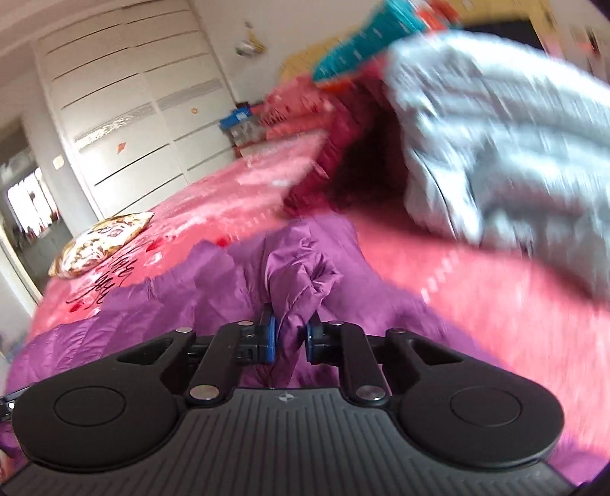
Q: farther from camera: the spot at [329, 25] or the spot at [85, 223]? Return JSON.
A: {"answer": "spot at [85, 223]"}
Q: distance camera the spot at [407, 138]
Give it in feet. Return JSON.
A: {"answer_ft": 1.0}
Q: What's the depth of the spot at [533, 273] in this frame? Give it in feet. Return JSON.
A: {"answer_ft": 0.7}
Q: Compute the depth of the spot at [227, 100] in camera coordinates. Give it in feet. Return JSON.
A: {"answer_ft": 7.6}
Q: How much greater is the camera distance to the spot at [203, 74] than to the spot at [516, 108]? Give it in feet. Return JSON.
A: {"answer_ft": 6.3}
